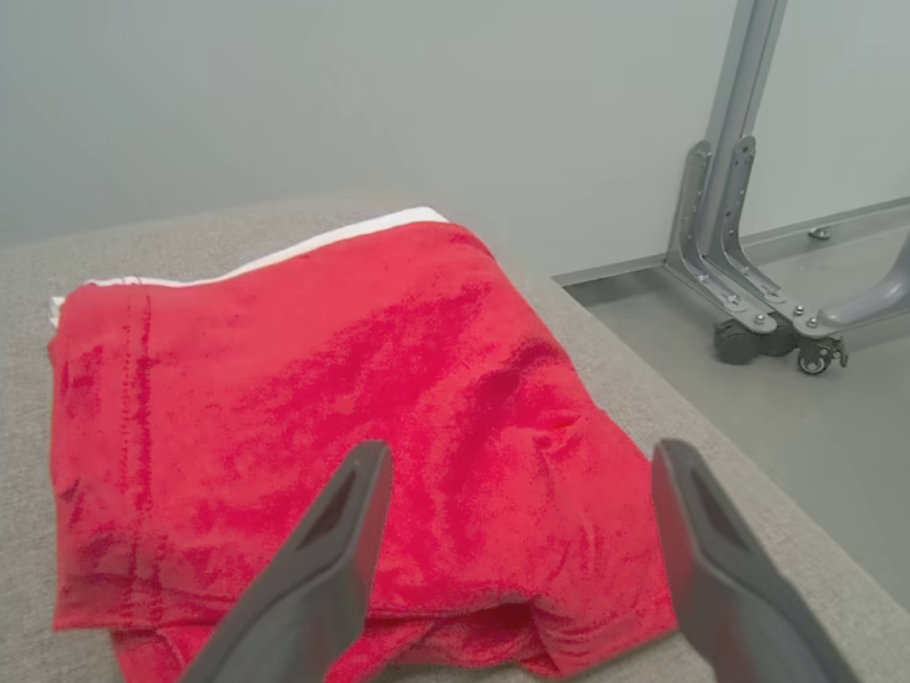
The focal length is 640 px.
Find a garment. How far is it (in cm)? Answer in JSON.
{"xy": [230, 377], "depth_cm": 16.7}
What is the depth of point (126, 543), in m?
0.114
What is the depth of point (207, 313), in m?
0.189
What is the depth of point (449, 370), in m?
0.195
